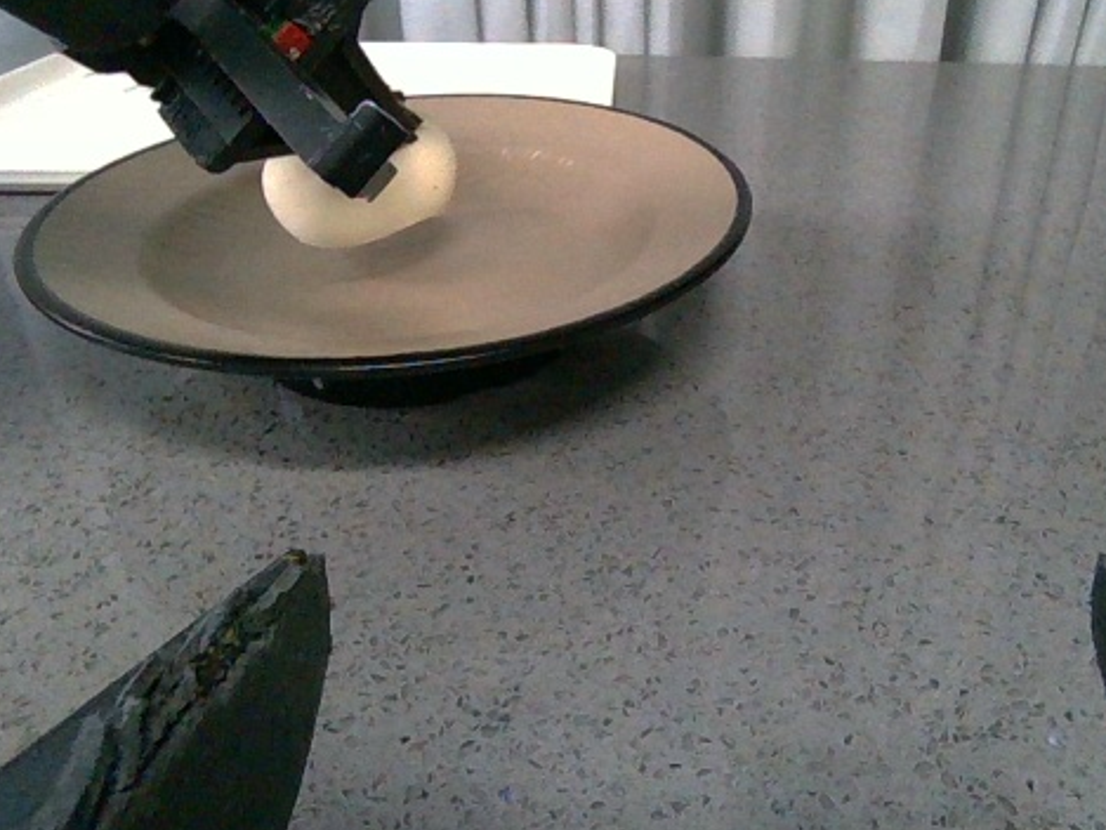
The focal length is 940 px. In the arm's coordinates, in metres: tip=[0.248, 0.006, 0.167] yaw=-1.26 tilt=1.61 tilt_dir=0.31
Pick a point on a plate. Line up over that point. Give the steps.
Plate: at (564, 241)
Spot straight below the gripper: below the picture
Error right in the picture: about -0.029 m
Error up in the picture: about 0.244 m
Picture right, in the arm's axes = (cos(yaw), sin(yaw)) = (cos(-1.26), sin(-1.26)) = (0.306, -0.952)
Picture up, in the arm's axes = (-sin(yaw), cos(yaw)) = (0.952, 0.306)
Move = error right * picture right + error up * picture up = -0.029 * (0.306, -0.952) + 0.244 * (0.952, 0.306) = (0.223, 0.102) m
Target = tip + move = (0.248, 0.006) + (0.223, 0.102) = (0.471, 0.108) m
Length of the move = sqrt(0.223^2 + 0.102^2) = 0.245 m
Lined up before the move (within 0.02 m)? 0.245 >= 0.02, so no
